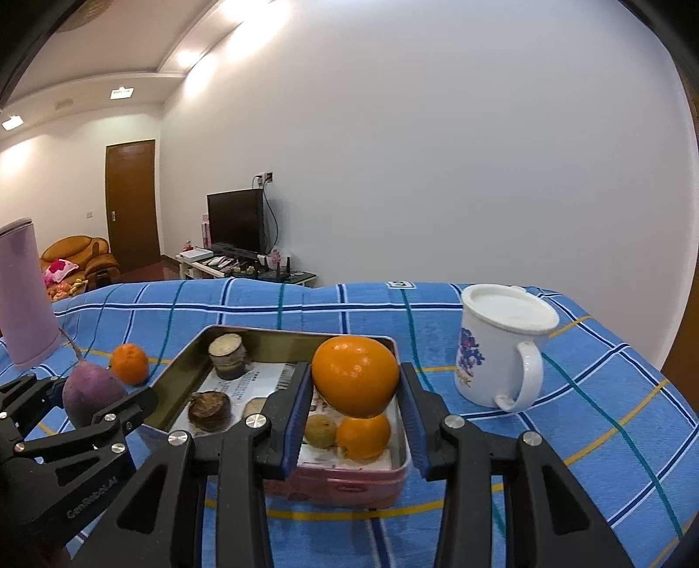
the surface at [384, 439]/the surface at [139, 270] farther from lens:
the surface at [139, 270]
line length the surface at [574, 211] to the surface at [384, 439]:
1.1 meters
the surface at [187, 268] depth value:
2.1 meters
the surface at [126, 264] distance to camera:
3.1 meters
the surface at [574, 211] distance from lens:
0.8 meters
point-to-point distance the surface at [187, 268]–the surface at [139, 270]:
2.2 meters
